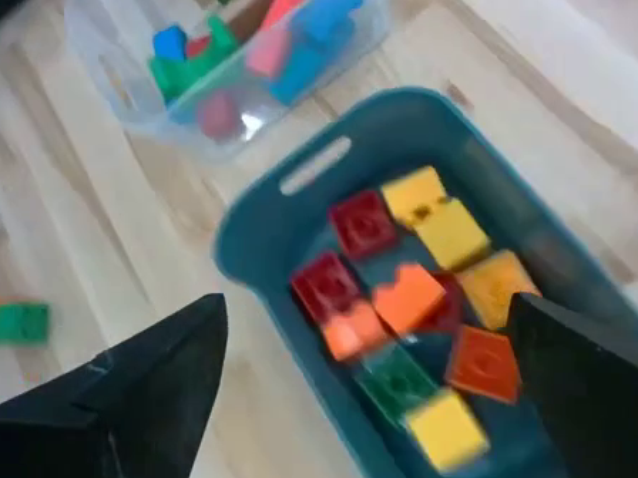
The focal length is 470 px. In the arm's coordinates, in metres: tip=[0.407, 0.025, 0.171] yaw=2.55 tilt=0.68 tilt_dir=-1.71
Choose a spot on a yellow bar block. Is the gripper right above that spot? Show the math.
Yellow bar block: at (449, 232)
Where the gripper would land: (452, 338)
Offset right in the image ≈ 0.004 m
Offset up in the image ≈ 0.057 m
Image right, in the arm's axes = (cos(yaw), sin(yaw)) = (cos(2.55), sin(2.55)) = (-0.830, 0.558)
Image up, in the arm's axes = (-sin(yaw), cos(yaw)) = (-0.558, -0.830)
Move = offset right · image right + offset up · image up = 0.004 · (-0.830, 0.558) + 0.057 · (-0.558, -0.830) = (-0.035, -0.045) m
Goal = tip + move = (0.407, 0.025) + (-0.035, -0.045) = (0.372, -0.020) m
Distance to move = √((-0.035)² + (-0.045)²) = 0.057 m
Lined up (within 0.02 m)? 0.057 ≥ 0.02, so no
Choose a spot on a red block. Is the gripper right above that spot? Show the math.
Red block: at (361, 219)
Where the gripper would land: (452, 338)
Offset right in the image ≈ -0.049 m
Offset up in the image ≈ 0.071 m
Image right, in the arm's axes = (cos(yaw), sin(yaw)) = (cos(2.55), sin(2.55)) = (-0.830, 0.558)
Image up, in the arm's axes = (-sin(yaw), cos(yaw)) = (-0.558, -0.830)
Move = offset right · image right + offset up · image up = -0.049 · (-0.830, 0.558) + 0.071 · (-0.558, -0.830) = (0.001, -0.086) m
Goal = tip + move = (0.407, 0.025) + (0.001, -0.086) = (0.408, -0.061) m
Distance to move = √(0.001² + (-0.086)²) = 0.086 m
Lined up (within 0.02 m)? 0.086 ≥ 0.02, so no
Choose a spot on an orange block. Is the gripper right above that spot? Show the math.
Orange block: at (409, 299)
Where the gripper would land: (452, 338)
Offset right in the image ≈ -0.016 m
Offset up in the image ≈ 0.018 m
Image right, in the arm's axes = (cos(yaw), sin(yaw)) = (cos(2.55), sin(2.55)) = (-0.830, 0.558)
Image up, in the arm's axes = (-sin(yaw), cos(yaw)) = (-0.558, -0.830)
Move = offset right · image right + offset up · image up = -0.016 · (-0.830, 0.558) + 0.018 · (-0.558, -0.830) = (0.003, -0.024) m
Goal = tip + move = (0.407, 0.025) + (0.003, -0.024) = (0.410, 0.001) m
Distance to move = √(0.003² + (-0.024)²) = 0.024 m
Lined up (within 0.02 m)? 0.024 ≥ 0.02, so no
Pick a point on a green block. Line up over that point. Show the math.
Green block: at (19, 319)
Where the gripper would land: (452, 338)
Offset right in the image ≈ -0.306 m
Offset up in the image ≈ 0.015 m
Image right, in the arm's axes = (cos(yaw), sin(yaw)) = (cos(2.55), sin(2.55)) = (-0.830, 0.558)
Image up, in the arm's axes = (-sin(yaw), cos(yaw)) = (-0.558, -0.830)
Move = offset right · image right + offset up · image up = -0.306 · (-0.830, 0.558) + 0.015 · (-0.558, -0.830) = (0.246, -0.183) m
Goal = tip + move = (0.407, 0.025) + (0.246, -0.183) = (0.653, -0.158) m
Distance to move = √(0.246² + (-0.183)²) = 0.307 m
Lined up before the move (within 0.02 m)? 0.307 ≥ 0.02, so no
